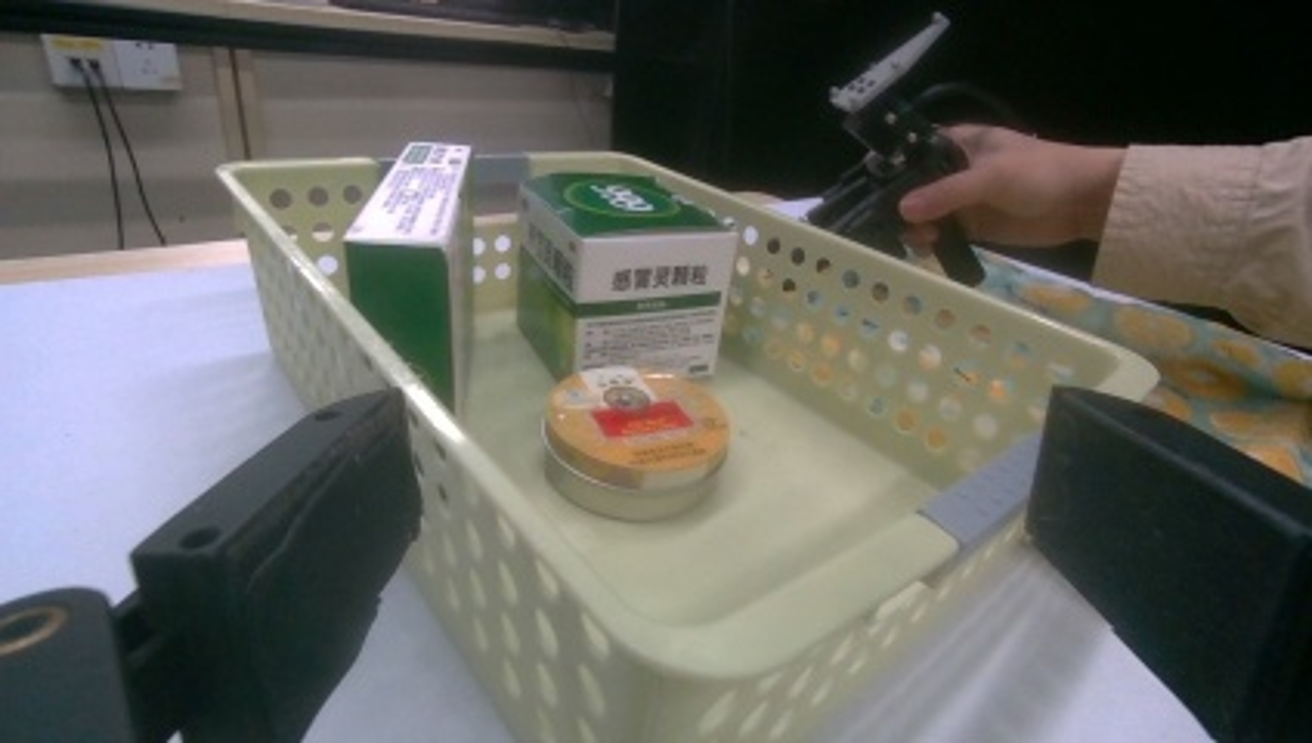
**Question:** Suppose the fingers open to 4 inches. Is the round tin at pixel (632, 444) narrow enough to slip between them? (yes/no)
**Answer:** yes

**Question:** The round tin at pixel (632, 444): which way does the tall carton at pixel (419, 261) have to move to get there, right or left?
**Answer:** right

**Question:** If the robot picked up the tall carton at pixel (419, 261), which horizontal direction would it need to carry it to reach the green box at pixel (620, 270)?
**Answer:** right

